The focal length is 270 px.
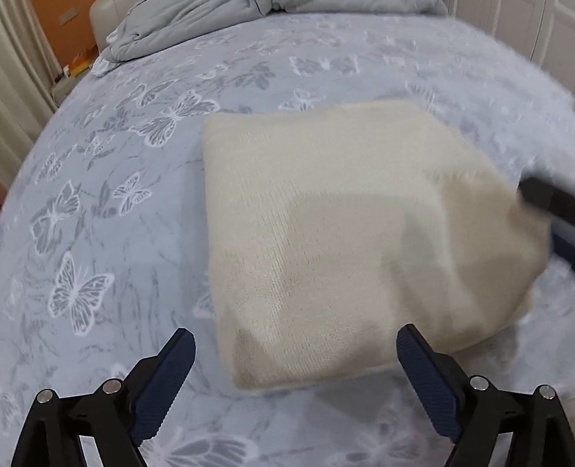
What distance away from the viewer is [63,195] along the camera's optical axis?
1.095ft

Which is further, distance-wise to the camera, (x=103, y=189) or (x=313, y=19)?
(x=313, y=19)

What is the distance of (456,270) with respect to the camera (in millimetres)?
138

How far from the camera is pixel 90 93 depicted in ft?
2.042

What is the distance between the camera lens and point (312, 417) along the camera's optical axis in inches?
6.16

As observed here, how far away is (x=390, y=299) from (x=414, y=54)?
0.577 metres

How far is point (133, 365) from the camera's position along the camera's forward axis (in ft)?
0.618

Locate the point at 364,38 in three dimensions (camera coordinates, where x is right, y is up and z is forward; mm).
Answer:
(181, 475, 518)

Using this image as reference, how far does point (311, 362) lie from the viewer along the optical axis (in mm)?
126

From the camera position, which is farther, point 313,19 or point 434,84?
point 313,19

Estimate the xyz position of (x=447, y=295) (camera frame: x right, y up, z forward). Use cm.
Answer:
(9.1, -3.4, 13.3)

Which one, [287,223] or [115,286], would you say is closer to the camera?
[287,223]

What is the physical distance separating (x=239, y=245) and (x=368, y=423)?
5.85 inches

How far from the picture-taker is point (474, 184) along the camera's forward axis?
6.42 inches

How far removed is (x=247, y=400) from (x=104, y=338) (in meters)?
0.151

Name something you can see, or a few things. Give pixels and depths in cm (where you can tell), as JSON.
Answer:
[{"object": "cream knitted garment", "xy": [339, 238], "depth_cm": 15.1}, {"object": "rumpled grey duvet", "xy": [276, 3]}]

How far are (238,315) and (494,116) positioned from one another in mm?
463

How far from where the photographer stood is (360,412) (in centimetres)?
15.3
